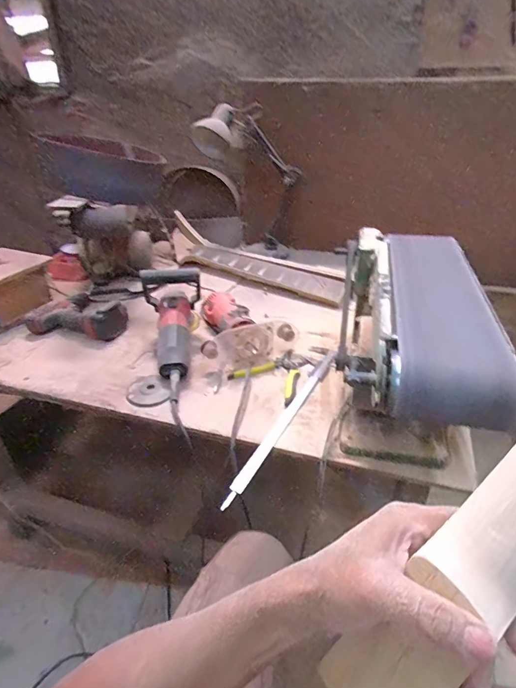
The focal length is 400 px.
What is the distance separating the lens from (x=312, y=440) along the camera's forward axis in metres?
0.637

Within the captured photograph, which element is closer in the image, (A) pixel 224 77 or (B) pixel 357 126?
(B) pixel 357 126

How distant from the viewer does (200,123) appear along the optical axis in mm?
1103

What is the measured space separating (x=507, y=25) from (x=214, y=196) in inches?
36.96

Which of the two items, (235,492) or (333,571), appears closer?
(333,571)

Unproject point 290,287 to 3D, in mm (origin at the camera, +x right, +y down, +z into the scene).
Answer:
(86, -153, 1059)

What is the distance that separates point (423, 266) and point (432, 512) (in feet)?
1.189

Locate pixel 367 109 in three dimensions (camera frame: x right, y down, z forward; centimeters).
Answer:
(30.4, -65.2, 109.2)

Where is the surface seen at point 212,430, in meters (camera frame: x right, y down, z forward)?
(-0.075, 0.145, 0.665)

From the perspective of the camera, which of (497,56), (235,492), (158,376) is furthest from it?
(497,56)

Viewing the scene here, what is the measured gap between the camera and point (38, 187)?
902 mm

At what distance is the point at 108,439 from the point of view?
138.3cm

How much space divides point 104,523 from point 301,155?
131.7 cm

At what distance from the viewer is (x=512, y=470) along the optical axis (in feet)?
0.792

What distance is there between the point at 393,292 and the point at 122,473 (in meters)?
1.209

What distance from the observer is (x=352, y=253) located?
65.7 centimetres

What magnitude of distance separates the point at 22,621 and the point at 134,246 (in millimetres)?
1060

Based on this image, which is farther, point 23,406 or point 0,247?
point 23,406

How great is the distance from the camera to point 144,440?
1.386 metres

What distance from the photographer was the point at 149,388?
29.30 inches

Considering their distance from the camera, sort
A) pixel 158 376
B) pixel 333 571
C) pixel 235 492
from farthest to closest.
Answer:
pixel 158 376, pixel 235 492, pixel 333 571

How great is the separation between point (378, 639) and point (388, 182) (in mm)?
1202

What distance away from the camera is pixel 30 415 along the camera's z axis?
1.281 m
